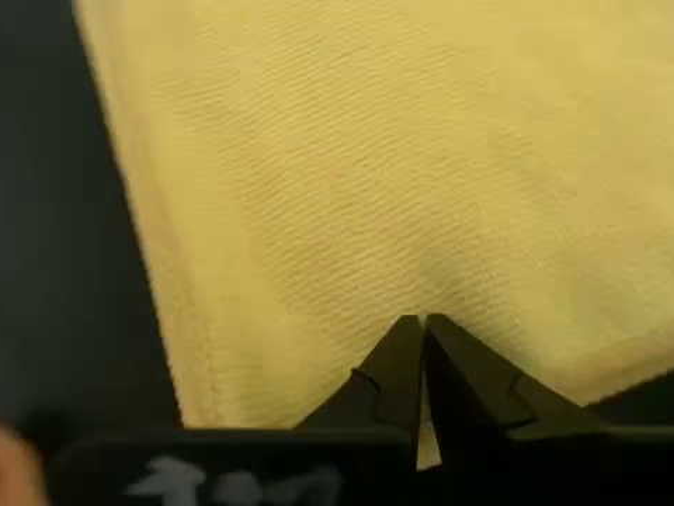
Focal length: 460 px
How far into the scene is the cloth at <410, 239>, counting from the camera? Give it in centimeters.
11cm
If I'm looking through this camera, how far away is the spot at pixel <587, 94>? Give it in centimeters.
12cm
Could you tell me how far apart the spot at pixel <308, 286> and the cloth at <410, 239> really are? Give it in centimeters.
3cm
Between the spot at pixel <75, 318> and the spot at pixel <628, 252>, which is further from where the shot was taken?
the spot at pixel <75, 318>
